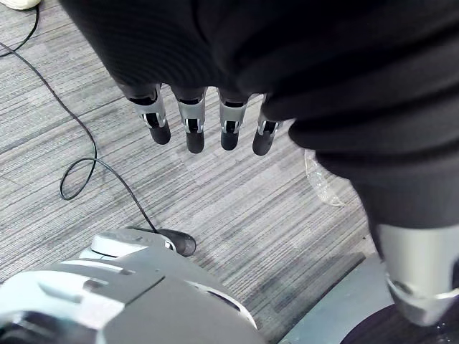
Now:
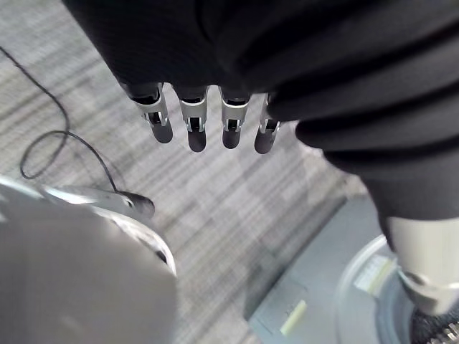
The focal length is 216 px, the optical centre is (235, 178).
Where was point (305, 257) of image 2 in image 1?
[311, 320]
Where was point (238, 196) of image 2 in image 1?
[242, 237]
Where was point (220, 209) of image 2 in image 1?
[221, 249]
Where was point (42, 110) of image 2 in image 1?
[69, 133]
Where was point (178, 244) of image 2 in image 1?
hidden
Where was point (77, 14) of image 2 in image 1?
on the gripper
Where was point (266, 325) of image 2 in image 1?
out of view
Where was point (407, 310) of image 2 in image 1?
out of view
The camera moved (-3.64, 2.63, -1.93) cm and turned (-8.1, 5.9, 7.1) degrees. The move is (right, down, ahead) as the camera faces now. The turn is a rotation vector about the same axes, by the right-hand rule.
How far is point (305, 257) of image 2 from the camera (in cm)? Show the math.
Match in image 1: (311, 320)
Lens distortion: small
Without the rotation = (311, 320) rotated by (8.1, -5.9, -7.1) degrees = (296, 268)
Shift in y = 268 − 257 = 11 px
Pixels from centre = 268 − 178 = 90 px
Depth = (focal length × move down − pixels from centre × move ahead) / shift = (216 × 2.63 − 90 × (-1.93)) / 11 = (568.08 − (-173.7)) / 11 = 741.78 / 11 = 67.4 cm
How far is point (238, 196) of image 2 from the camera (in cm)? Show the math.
Match in image 1: (242, 237)
Lens distortion: small
Without the rotation = (242, 237) rotated by (8.1, -5.9, -7.1) degrees = (225, 205)
Shift in x = 225 − 238 = -13 px
Pixels from centre = 225 − 235 = -10 px
Depth = (focal length × move right − pixels from centre × move ahead) / shift = (216 × (-3.64) − (-10) × (-1.93)) / (-13) = (-786.24 − 19.3) / (-13) = -805.54 / (-13) = 62.0 cm
